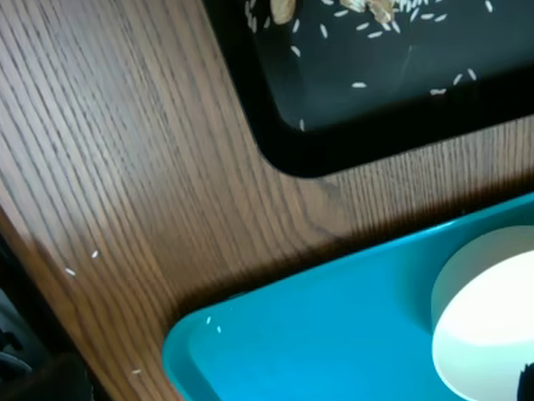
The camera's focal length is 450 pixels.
The distance from the gripper fingertips to the teal tray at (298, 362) is what? No need to be exact. -> 24 centimeters
